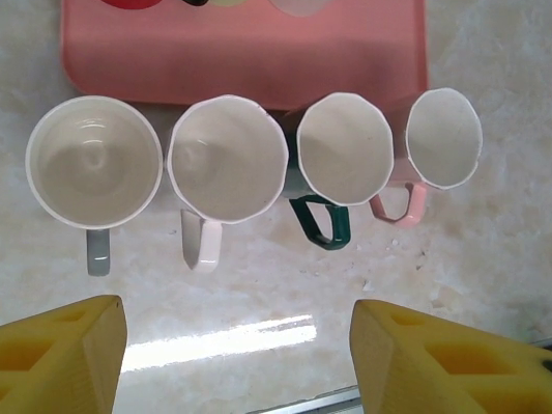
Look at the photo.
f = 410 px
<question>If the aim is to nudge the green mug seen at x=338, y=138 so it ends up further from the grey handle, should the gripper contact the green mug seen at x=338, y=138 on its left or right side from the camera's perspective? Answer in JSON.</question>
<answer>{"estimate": "left"}</answer>
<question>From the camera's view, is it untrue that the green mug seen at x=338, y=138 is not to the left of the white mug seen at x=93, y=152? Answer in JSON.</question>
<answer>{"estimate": "no"}</answer>
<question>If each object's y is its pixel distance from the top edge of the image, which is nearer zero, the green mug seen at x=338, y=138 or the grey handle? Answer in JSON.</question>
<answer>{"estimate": "the green mug"}</answer>
